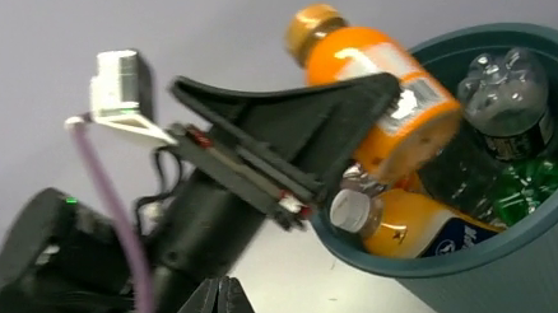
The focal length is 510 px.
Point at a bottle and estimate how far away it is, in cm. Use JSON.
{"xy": [398, 223], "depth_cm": 36.6}
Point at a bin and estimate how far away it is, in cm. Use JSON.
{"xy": [522, 290], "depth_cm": 36.8}
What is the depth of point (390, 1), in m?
0.632
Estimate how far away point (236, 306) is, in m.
0.118
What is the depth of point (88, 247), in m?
0.257
